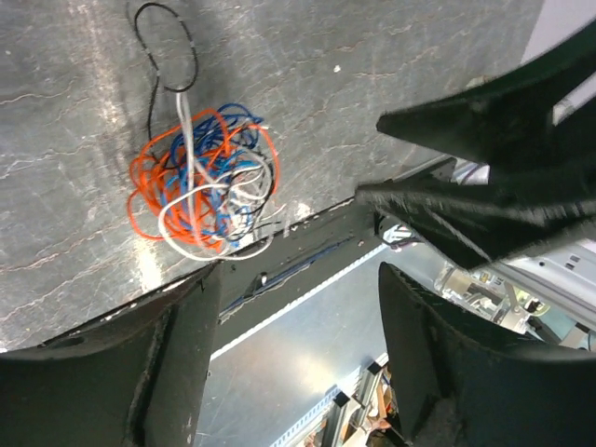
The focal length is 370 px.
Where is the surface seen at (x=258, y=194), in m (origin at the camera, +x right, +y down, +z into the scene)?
(-0.039, -0.026, 0.310)

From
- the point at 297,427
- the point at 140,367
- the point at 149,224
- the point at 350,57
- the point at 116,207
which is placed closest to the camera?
the point at 140,367

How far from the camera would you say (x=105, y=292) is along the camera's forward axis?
26.3cm

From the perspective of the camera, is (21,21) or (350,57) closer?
(21,21)

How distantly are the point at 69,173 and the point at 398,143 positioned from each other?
0.358 meters

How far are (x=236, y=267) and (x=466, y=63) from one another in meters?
0.397

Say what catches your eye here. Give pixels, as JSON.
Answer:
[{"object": "cables", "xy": [200, 186]}]

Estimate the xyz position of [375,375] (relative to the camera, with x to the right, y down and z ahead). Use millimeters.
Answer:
(162, 341, 818)

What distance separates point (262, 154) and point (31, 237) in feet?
0.549

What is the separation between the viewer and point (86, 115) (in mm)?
200

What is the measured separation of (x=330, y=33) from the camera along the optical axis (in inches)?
11.52

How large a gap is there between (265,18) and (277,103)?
0.062 m

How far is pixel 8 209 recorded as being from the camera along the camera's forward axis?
19.6 cm

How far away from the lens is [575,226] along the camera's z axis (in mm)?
141

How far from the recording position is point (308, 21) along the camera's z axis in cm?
27.2

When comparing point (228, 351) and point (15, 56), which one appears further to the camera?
point (228, 351)

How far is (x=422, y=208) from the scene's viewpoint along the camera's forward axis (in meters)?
0.187

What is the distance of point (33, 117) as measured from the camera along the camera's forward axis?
0.604ft
